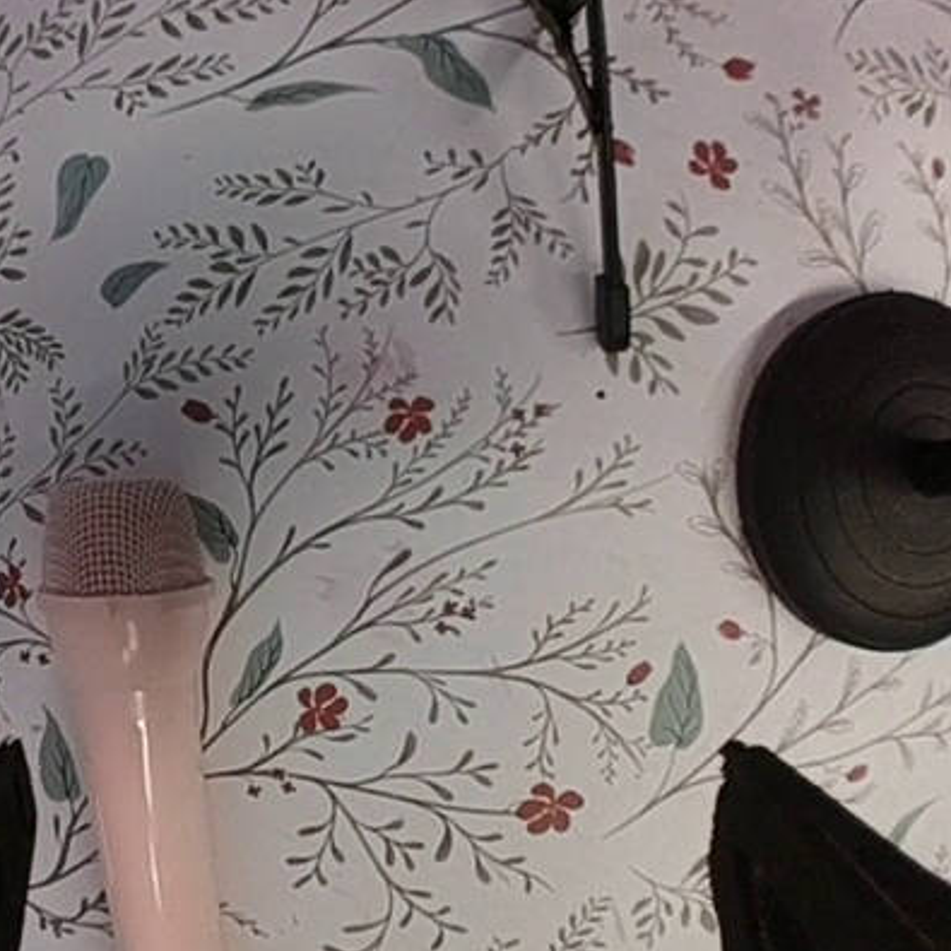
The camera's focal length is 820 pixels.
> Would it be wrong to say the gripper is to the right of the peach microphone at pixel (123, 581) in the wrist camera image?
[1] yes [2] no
2
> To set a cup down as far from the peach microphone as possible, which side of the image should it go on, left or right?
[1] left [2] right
2
